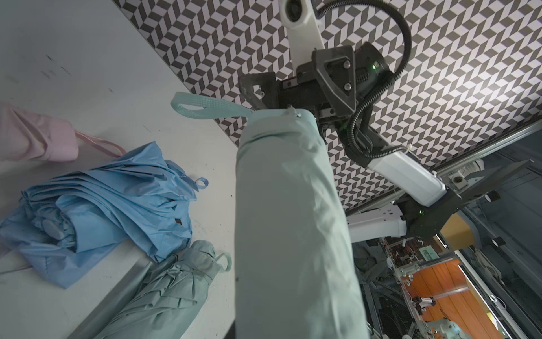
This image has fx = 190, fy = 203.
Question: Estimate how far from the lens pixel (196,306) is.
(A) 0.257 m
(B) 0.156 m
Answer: (A) 0.257 m

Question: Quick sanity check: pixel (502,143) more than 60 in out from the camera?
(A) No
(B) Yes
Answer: (A) No

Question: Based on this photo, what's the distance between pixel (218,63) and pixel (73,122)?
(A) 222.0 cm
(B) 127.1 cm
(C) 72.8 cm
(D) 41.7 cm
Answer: (D) 41.7 cm

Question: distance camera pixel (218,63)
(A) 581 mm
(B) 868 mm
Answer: (A) 581 mm

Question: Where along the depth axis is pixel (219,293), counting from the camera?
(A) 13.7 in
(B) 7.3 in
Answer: (A) 13.7 in

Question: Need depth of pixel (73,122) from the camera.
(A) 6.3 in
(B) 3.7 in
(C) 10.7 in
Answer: (C) 10.7 in

